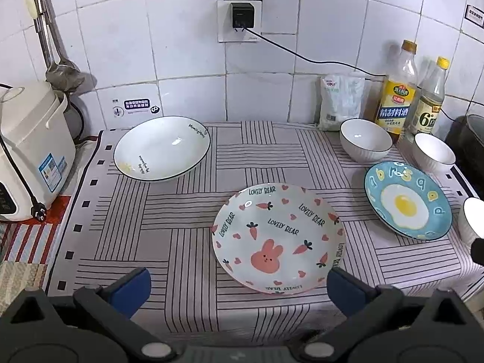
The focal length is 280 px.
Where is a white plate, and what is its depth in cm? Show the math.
Pixel: (165, 147)
Edges: (114, 160), (210, 136)
Apparent size = √((210 - 114)² + (160 - 136)²) = 99 px
Real size ≈ 20.6 cm
Distance = focal length × real size / apparent size = 280 × 20.6 / 99 = 58.3 cm
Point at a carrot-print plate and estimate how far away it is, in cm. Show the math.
Pixel: (279, 238)
Edges: (212, 238), (345, 238)
Apparent size = 345 - 212 = 133 px
Real size ≈ 20.1 cm
Distance = focal length × real size / apparent size = 280 × 20.1 / 133 = 42.3 cm
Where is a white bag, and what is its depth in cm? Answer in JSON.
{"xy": [341, 90], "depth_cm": 55.9}
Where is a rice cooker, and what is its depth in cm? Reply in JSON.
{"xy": [27, 113], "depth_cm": 36.3}
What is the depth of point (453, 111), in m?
0.617
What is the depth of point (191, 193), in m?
0.503
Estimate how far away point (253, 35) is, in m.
0.493
